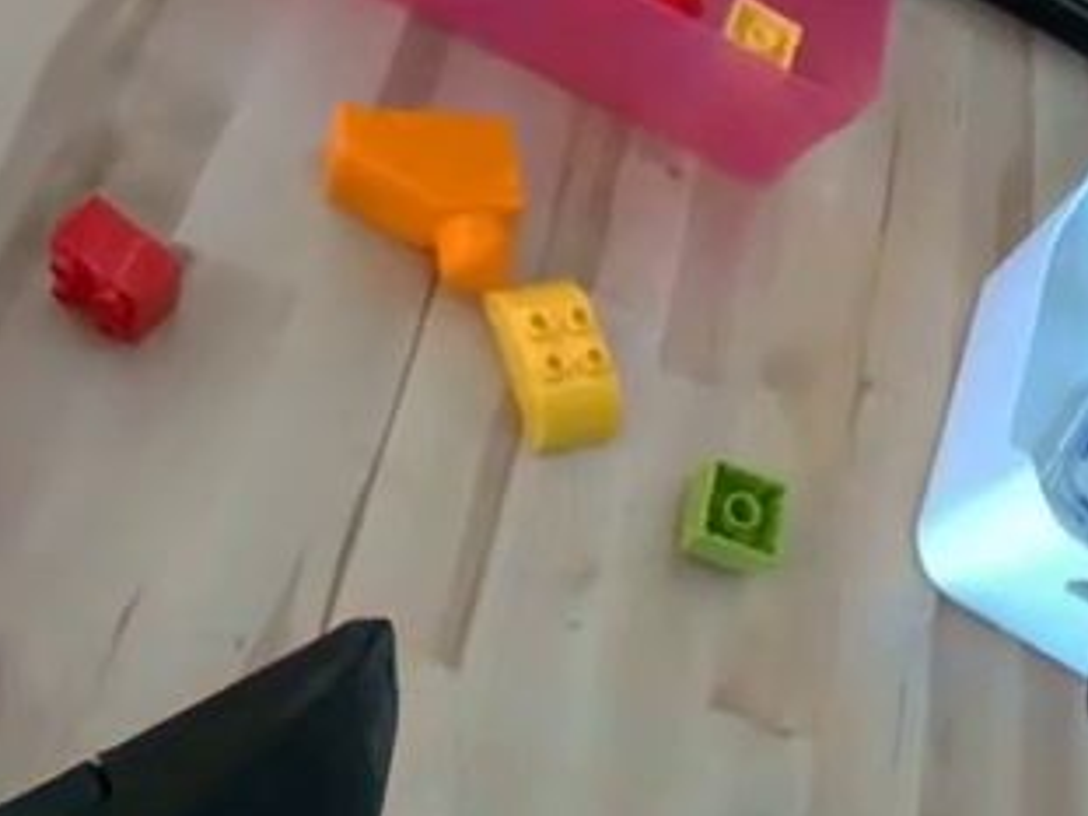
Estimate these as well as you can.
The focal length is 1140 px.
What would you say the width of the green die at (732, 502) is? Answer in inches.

1.5 inches

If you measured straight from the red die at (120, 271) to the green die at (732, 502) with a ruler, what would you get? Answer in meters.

0.211 meters

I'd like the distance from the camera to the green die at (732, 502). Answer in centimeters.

40.5 centimeters

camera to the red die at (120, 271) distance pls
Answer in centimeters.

33.2 centimeters

